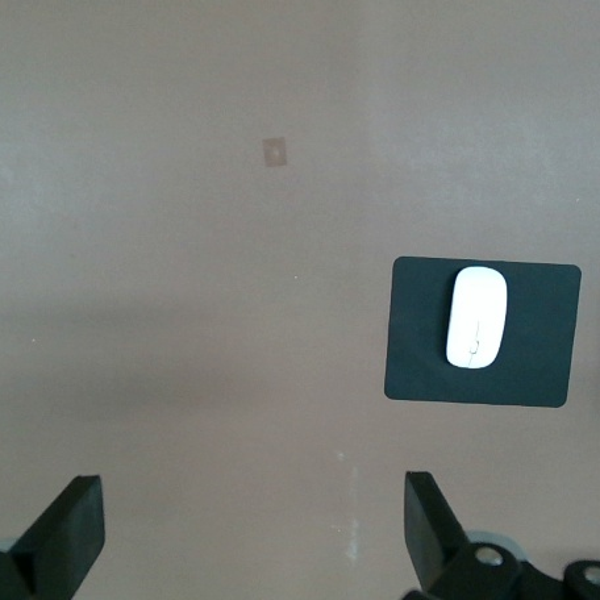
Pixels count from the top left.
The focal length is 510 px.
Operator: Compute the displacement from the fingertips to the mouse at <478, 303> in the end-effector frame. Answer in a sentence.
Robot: You'd move 21.5 centimetres to the right, 1.4 centimetres up and 38.8 centimetres forward.
